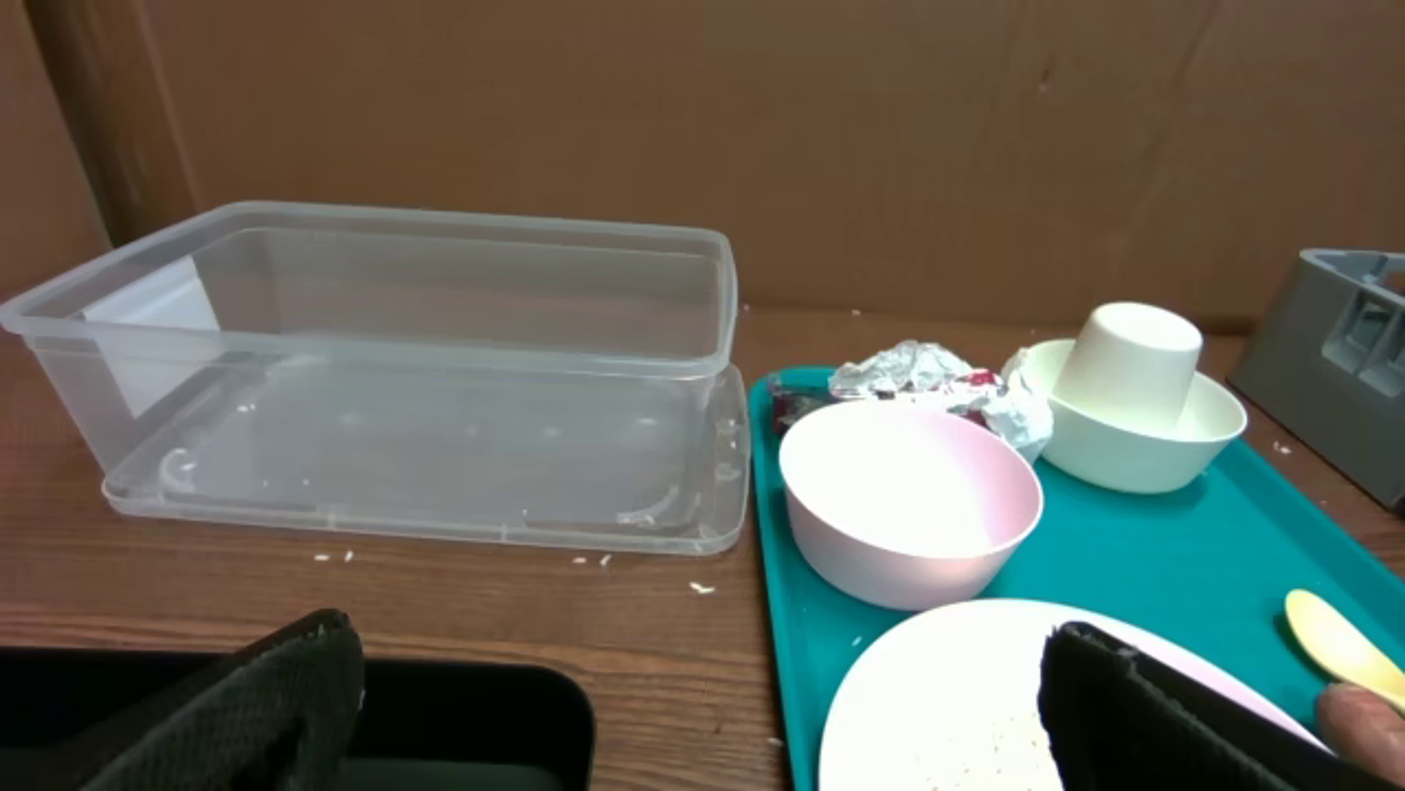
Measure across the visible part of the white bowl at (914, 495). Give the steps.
Physical size ≈ 11.4 cm
Edges: (789, 506), (1041, 506)
Size in pixels = 1041 − 789 = 252 px
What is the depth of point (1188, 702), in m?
0.070
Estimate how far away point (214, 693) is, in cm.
6.9
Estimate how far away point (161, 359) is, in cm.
29.2
